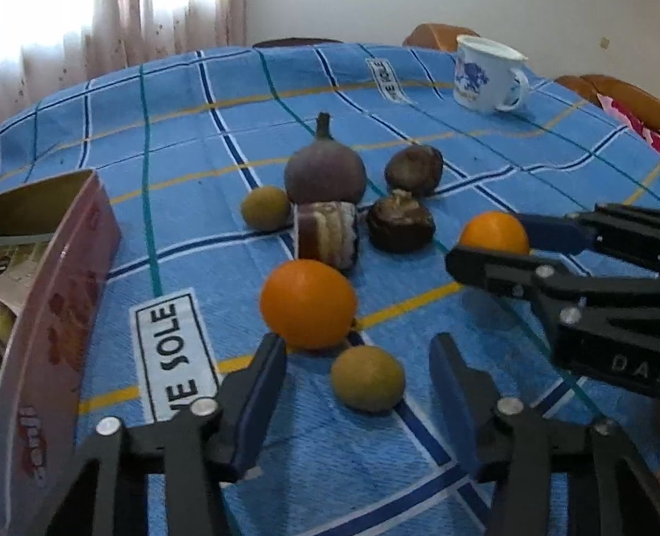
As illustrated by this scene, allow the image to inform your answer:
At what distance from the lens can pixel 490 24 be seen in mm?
1807

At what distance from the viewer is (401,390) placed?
0.381 feet

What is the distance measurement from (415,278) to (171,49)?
1818mm

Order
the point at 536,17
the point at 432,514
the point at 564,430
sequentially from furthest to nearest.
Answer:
the point at 536,17 > the point at 432,514 > the point at 564,430

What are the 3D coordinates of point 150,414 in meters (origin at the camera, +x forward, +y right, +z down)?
(0.113, -0.072, 0.058)

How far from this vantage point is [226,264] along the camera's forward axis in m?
0.174

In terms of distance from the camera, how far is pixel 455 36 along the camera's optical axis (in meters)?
1.161

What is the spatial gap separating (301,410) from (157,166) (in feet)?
0.765

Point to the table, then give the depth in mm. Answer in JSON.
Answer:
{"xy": [477, 142], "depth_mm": 303}

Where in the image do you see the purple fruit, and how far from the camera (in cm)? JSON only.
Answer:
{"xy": [324, 169], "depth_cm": 17.8}

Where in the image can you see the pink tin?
[61, 297]

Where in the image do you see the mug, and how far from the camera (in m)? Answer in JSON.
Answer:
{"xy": [486, 76], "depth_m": 0.357}

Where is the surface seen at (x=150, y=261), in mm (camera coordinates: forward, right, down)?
(173, -102, -3)

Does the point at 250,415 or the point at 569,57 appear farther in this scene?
the point at 569,57

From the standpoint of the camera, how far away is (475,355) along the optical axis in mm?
138

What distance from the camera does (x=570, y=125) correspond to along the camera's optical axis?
34.3 centimetres

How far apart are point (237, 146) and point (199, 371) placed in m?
0.207

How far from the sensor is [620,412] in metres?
0.109

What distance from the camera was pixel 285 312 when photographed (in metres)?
0.127

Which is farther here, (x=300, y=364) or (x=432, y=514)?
(x=300, y=364)

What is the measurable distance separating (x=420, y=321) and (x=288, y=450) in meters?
0.082
